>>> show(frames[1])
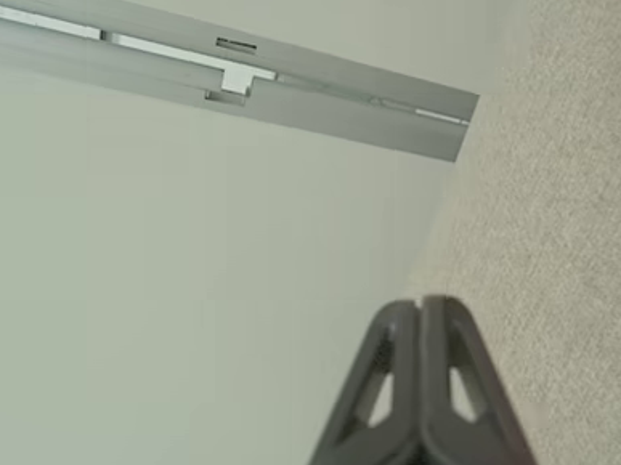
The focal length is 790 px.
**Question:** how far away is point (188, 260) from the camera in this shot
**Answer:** 808 millimeters.

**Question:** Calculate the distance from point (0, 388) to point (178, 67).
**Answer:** 410 millimeters.

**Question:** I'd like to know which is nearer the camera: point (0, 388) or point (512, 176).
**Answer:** Point (512, 176).

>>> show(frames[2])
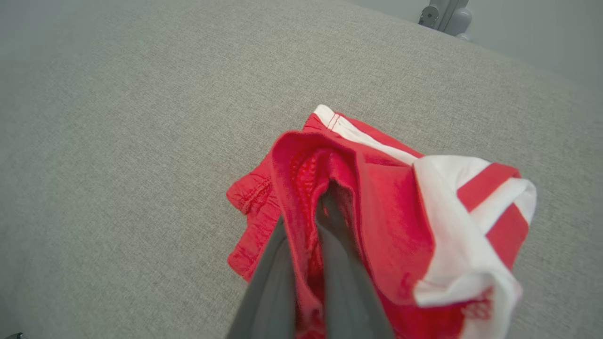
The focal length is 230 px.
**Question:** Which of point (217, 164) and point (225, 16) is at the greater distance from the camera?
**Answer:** Point (225, 16).

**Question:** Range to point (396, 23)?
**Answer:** 273 millimeters.

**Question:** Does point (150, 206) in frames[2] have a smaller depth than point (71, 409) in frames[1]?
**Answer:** Yep.

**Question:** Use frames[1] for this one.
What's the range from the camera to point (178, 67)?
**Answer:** 703 millimeters.

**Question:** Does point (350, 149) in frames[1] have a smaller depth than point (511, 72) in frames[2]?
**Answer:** Nope.

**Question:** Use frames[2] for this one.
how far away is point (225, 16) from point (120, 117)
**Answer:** 173 millimeters.

